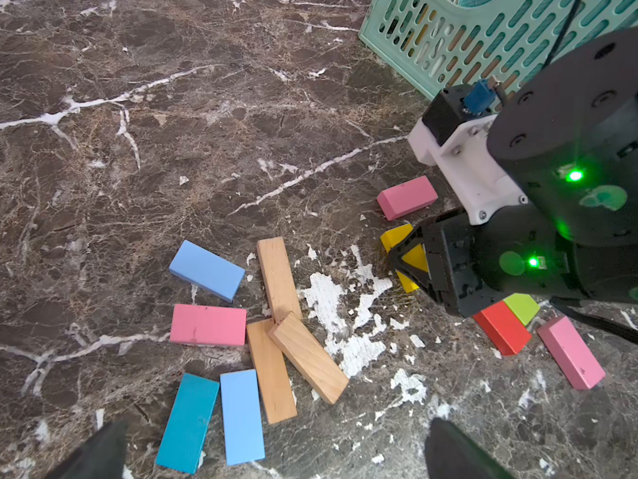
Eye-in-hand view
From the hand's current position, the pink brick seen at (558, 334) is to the right.
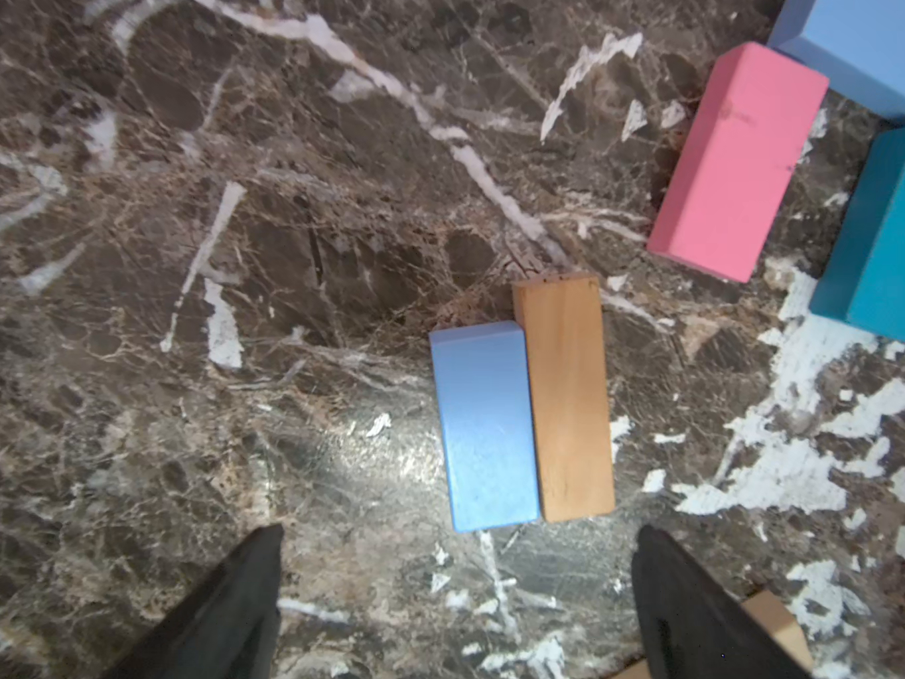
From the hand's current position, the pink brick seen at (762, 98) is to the right.
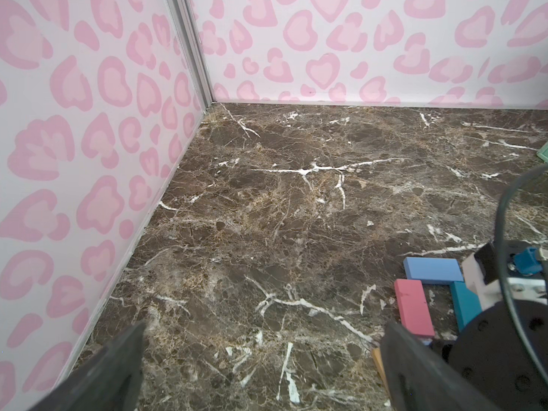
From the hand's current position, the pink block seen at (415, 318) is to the right.
